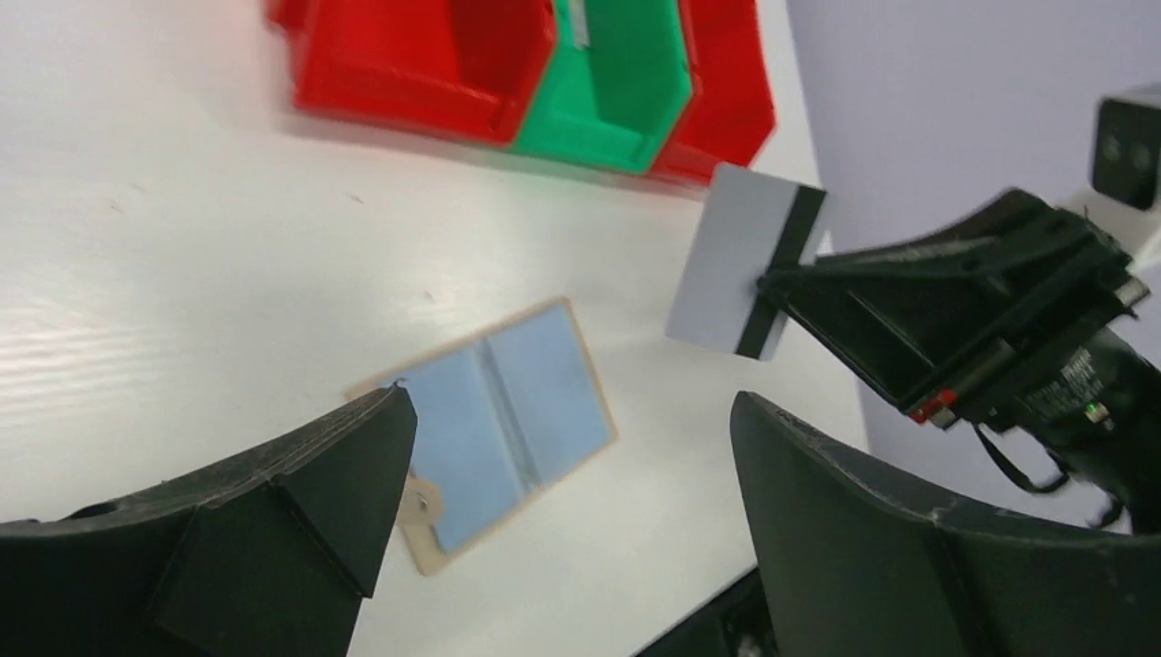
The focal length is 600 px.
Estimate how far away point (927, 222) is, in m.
0.68
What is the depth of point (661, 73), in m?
0.41
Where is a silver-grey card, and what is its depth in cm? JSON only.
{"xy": [746, 260], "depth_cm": 26.4}
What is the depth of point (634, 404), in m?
0.43
